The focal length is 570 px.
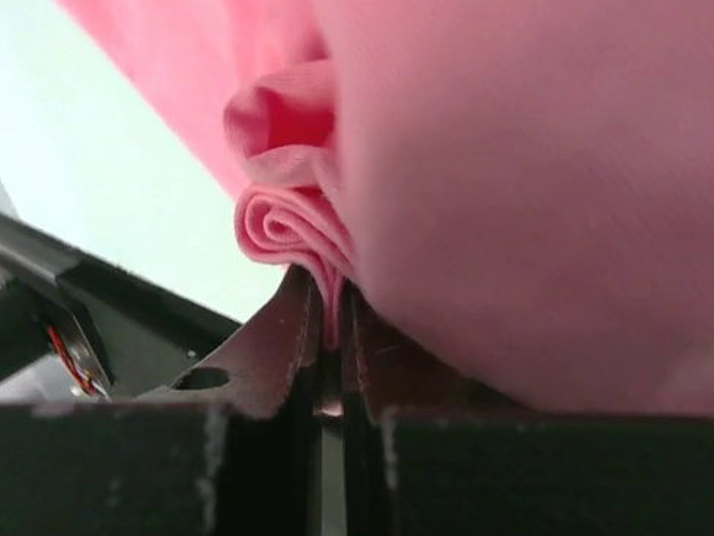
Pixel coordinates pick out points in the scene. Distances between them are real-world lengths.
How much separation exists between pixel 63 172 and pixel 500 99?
279 mm

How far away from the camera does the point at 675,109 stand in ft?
0.312

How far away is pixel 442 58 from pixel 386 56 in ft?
0.042

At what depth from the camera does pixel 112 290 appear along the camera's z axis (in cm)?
32.1

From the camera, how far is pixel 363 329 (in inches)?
3.77

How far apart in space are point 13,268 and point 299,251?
38.7cm

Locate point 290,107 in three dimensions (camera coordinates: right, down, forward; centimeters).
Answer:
(-1.5, -3.9, 12.5)

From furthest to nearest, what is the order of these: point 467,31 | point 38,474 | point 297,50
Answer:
1. point 297,50
2. point 467,31
3. point 38,474

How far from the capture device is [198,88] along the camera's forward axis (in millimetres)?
169

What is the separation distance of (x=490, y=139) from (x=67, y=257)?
333 millimetres

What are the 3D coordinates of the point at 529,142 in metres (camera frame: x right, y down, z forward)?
(0.036, -0.027, 0.110)

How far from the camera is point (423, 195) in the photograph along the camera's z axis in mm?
121

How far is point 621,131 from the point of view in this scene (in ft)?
0.331

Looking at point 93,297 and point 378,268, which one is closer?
point 378,268

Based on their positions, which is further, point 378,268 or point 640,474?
point 378,268

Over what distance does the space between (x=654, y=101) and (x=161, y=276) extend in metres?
0.244

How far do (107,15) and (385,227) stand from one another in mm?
131

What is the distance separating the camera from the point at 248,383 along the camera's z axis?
0.070 metres

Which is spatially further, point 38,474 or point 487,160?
point 487,160

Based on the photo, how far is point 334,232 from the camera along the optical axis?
0.393ft

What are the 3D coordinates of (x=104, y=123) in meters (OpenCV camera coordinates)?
(-0.116, -0.068, 0.237)

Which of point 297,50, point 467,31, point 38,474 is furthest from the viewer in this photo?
point 297,50

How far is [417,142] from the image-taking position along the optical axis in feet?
0.389
